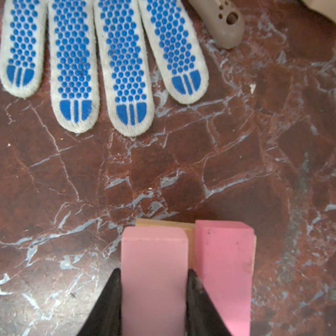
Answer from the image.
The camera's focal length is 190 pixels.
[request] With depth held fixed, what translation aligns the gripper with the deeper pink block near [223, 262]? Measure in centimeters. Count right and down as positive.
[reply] (+4.0, -0.1)
